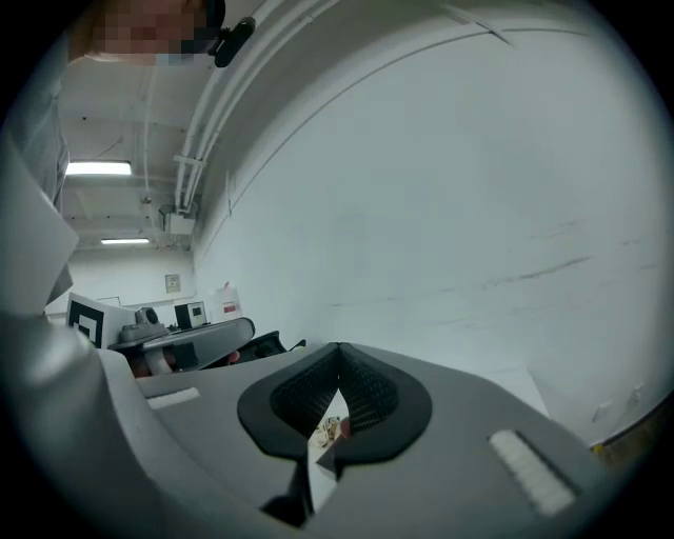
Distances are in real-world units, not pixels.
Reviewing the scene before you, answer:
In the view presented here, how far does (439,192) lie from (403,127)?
0.990 feet

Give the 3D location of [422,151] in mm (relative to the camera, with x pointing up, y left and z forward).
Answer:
(401, -294, 443)

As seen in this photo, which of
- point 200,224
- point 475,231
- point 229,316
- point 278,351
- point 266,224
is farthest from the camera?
point 200,224

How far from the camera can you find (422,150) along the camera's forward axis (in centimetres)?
44.3

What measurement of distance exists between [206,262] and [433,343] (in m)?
3.248

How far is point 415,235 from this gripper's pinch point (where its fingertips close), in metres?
0.493

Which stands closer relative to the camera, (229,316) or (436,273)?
(436,273)

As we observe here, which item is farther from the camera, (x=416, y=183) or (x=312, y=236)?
(x=312, y=236)

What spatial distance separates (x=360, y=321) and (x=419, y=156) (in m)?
0.667

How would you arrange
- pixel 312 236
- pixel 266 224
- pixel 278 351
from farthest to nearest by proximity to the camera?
pixel 266 224
pixel 312 236
pixel 278 351

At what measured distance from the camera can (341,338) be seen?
2.280 ft

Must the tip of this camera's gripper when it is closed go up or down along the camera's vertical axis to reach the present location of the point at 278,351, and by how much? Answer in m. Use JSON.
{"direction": "down", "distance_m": 0.323}

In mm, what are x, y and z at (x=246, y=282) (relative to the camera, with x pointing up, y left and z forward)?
(-147, 804, 1281)

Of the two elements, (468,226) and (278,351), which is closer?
(468,226)

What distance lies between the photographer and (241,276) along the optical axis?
1.350 m

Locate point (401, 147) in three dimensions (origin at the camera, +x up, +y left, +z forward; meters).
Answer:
(0.438, -0.235, 0.485)

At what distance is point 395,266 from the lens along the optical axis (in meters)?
0.541

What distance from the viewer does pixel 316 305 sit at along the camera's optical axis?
781mm

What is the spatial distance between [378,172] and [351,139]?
23.9 cm

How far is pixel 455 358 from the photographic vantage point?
1.367ft

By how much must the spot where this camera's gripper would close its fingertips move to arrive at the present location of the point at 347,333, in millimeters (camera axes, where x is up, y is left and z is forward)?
(-248, -46, 570)

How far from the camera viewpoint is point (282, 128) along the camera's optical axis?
2.992 feet

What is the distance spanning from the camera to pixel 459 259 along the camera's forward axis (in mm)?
414

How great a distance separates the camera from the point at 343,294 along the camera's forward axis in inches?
26.67

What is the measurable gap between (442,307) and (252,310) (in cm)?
138.0

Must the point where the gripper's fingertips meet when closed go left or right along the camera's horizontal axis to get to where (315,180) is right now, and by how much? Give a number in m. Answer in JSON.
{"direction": "left", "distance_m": 0.109}

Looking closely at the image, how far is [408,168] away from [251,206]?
1.202m
